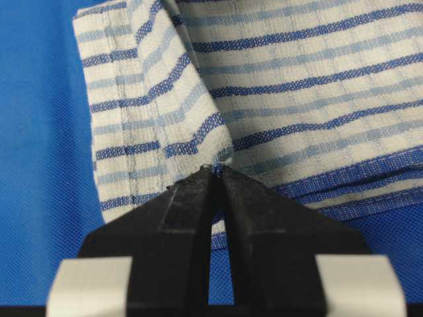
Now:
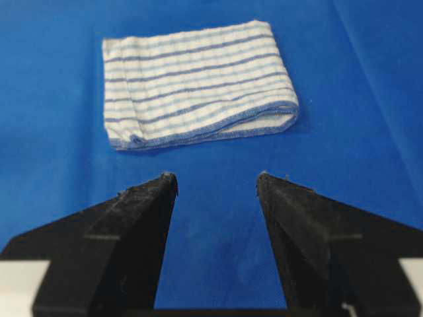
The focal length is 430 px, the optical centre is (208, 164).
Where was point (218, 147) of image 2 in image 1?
hidden
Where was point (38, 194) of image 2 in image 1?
out of view
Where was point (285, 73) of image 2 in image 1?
out of view
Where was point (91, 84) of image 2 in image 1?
[65, 99]
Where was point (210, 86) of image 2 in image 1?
[290, 86]
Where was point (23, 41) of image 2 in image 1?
out of view
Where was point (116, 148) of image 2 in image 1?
hidden
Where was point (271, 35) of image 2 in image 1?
out of view
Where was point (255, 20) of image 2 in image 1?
out of view
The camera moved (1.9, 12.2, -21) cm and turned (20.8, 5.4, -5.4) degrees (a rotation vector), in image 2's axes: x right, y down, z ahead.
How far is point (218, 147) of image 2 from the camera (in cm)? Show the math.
Same point in image 1: hidden, so can't triangulate
Depth ~ 39.3 cm
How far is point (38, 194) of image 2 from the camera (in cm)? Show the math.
Same point in image 1: out of view, so can't triangulate
Depth ~ 36.2 cm
